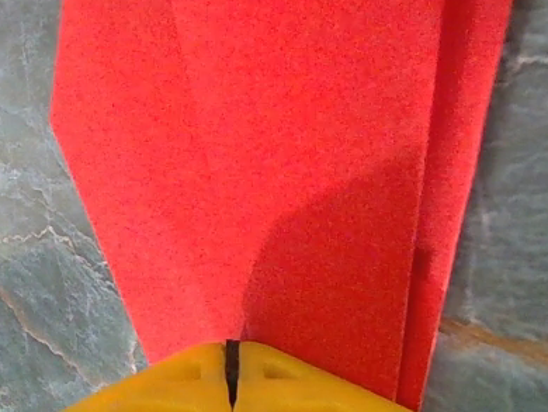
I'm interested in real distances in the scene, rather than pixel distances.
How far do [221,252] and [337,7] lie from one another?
0.045m

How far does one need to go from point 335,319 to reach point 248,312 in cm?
1.8

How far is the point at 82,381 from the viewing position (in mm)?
146

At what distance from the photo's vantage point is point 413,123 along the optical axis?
0.217 ft

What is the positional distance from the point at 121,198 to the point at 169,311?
0.084 ft

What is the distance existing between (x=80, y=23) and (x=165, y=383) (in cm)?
7.7

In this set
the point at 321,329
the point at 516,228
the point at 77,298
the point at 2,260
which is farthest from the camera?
the point at 2,260

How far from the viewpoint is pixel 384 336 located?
7.6cm

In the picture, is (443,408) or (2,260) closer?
(443,408)

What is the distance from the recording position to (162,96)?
9.8 cm

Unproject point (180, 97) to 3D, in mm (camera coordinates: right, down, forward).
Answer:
(-16, -19, 95)

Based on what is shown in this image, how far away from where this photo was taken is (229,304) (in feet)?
0.315

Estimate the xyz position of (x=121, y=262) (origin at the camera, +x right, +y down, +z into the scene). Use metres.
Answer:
(-0.033, 0.012, 0.119)

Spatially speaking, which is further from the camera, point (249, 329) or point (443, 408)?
point (249, 329)

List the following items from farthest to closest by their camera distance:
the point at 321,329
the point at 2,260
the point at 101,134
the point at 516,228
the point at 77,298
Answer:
the point at 2,260 → the point at 77,298 → the point at 101,134 → the point at 321,329 → the point at 516,228

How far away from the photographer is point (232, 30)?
8.3cm

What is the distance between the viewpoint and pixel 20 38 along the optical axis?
0.133m

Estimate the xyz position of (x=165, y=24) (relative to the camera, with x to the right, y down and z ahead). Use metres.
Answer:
(-0.019, -0.032, 0.094)

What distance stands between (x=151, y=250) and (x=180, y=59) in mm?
40

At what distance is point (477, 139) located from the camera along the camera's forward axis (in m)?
0.062

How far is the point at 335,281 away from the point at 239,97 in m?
0.031

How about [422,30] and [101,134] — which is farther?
[101,134]

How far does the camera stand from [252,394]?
0.244ft
